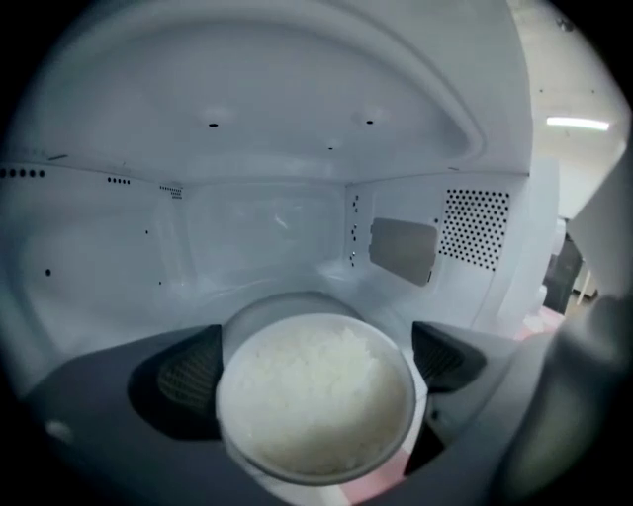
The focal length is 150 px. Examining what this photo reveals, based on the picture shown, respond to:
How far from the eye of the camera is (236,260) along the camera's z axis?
22.7 cm

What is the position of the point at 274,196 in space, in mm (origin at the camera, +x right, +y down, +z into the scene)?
(-72, -90, 223)

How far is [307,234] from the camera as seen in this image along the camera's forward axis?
26.3cm

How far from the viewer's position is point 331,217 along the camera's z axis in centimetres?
27.2

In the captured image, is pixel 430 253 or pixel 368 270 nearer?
pixel 430 253

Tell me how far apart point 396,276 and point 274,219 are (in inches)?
7.93

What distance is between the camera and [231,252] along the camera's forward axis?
0.725 feet

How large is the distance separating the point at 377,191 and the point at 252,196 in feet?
0.617

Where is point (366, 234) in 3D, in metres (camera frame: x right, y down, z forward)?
(0.077, -0.030, 0.239)

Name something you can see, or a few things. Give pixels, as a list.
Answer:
- bowl (316, 394)

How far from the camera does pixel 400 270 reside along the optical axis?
180 millimetres

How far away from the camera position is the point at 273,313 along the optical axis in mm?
182

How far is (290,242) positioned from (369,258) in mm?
136

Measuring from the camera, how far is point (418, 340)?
6.9 cm

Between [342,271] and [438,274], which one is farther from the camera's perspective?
[342,271]

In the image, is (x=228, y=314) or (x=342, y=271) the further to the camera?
(x=342, y=271)

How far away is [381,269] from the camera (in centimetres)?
21.3

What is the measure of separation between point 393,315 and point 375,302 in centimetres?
3.4
